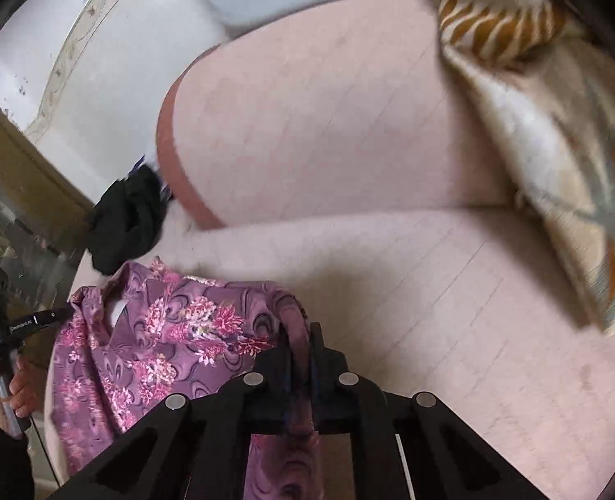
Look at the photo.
farther from viewpoint the spot at (378, 282) vs the spot at (345, 462) - the spot at (378, 282)
farther from viewpoint the spot at (383, 132) vs the spot at (118, 159) - the spot at (118, 159)
farther from viewpoint the spot at (281, 150) vs the spot at (203, 233) - the spot at (203, 233)
the spot at (333, 217) camera range - 267 millimetres
point-to-point distance the spot at (118, 159)–the spot at (378, 282) - 983 millimetres
